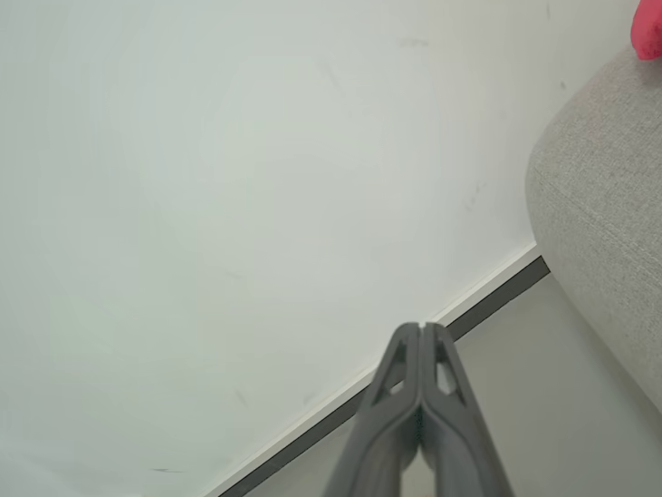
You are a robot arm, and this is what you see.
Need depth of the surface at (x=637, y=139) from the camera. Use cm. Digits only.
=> 26.7
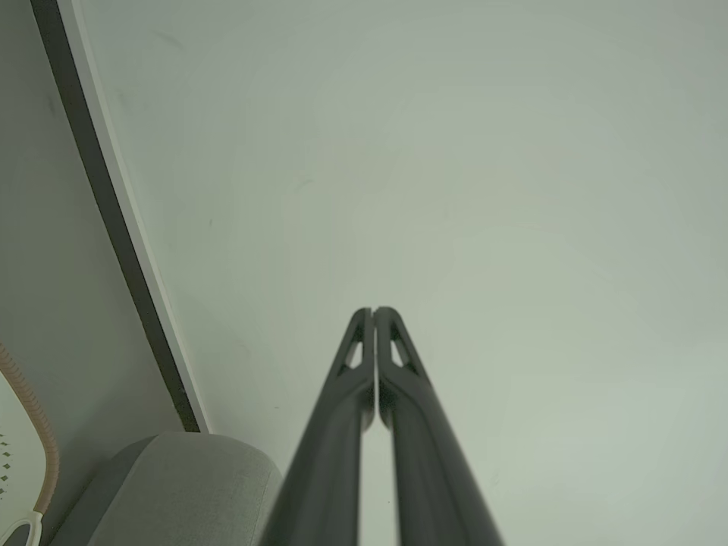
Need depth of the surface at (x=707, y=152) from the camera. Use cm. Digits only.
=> 56.5
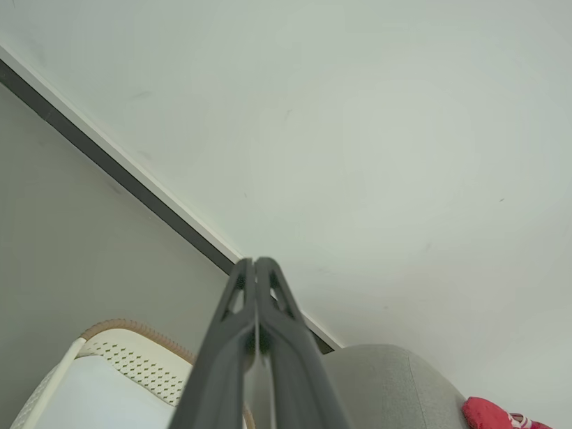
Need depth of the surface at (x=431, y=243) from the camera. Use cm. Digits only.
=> 79.8
